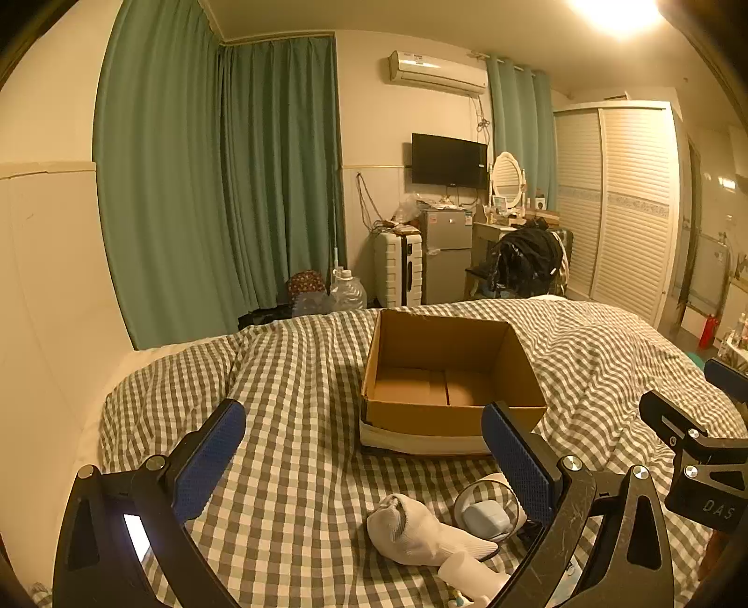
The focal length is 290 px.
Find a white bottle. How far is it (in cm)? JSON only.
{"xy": [346, 292], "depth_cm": 172.3}
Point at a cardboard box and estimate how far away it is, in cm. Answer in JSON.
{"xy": [432, 374], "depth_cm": 46.1}
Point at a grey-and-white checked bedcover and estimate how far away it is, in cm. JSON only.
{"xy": [281, 532], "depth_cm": 18.3}
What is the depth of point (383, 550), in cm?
19.1
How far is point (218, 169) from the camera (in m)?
1.680
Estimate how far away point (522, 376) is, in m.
0.341
